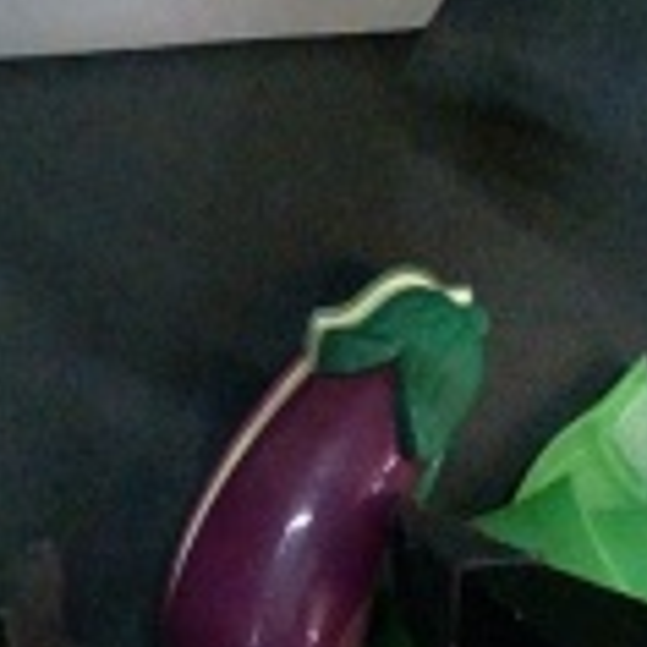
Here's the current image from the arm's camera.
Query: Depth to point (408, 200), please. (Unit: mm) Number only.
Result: 167
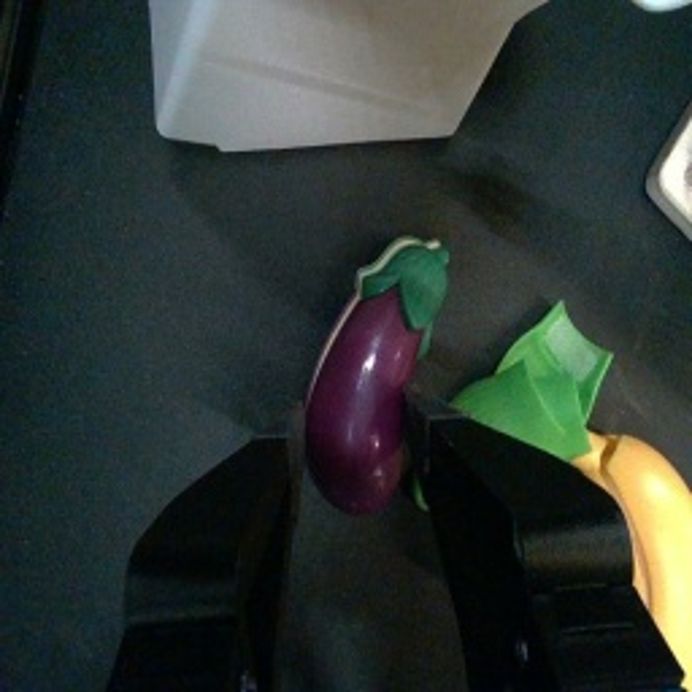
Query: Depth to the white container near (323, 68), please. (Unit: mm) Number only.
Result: 108
